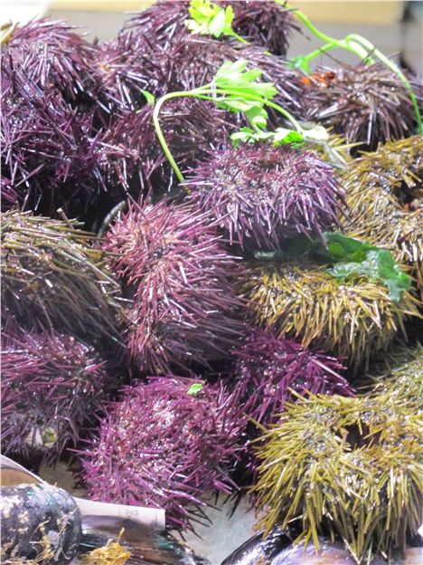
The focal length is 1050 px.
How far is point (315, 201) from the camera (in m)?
0.465
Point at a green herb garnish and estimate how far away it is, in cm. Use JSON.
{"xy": [363, 263], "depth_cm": 48.6}
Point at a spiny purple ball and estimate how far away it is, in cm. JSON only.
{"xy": [174, 286], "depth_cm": 44.4}
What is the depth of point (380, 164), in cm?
51.8
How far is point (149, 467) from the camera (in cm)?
42.7
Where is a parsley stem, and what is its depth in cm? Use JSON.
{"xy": [207, 95], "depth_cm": 50.8}
